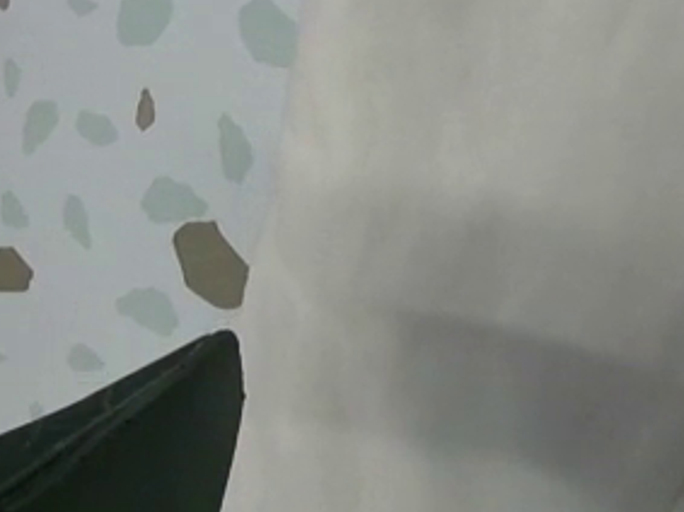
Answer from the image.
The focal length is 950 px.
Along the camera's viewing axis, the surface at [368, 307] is 18.1 cm out.
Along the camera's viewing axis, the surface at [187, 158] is 20.6 cm out.
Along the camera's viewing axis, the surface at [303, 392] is 19.3 cm out.
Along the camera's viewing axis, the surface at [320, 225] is 18.6 cm out.
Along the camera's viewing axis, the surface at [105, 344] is 22.6 cm out.
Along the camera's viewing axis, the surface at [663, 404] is 15.1 cm out.
